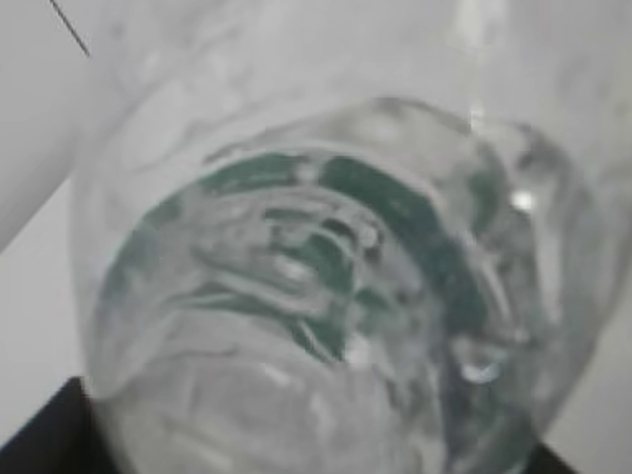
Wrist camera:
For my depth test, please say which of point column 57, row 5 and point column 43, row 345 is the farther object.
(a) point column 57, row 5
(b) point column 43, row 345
a
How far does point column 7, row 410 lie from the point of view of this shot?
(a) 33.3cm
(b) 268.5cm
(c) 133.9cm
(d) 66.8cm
a
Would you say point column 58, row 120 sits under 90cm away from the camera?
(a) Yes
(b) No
a
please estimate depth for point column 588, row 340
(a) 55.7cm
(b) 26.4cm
b
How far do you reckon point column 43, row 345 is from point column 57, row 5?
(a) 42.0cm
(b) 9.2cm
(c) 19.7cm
c
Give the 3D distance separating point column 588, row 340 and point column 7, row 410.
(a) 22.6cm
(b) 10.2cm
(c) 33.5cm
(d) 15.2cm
a
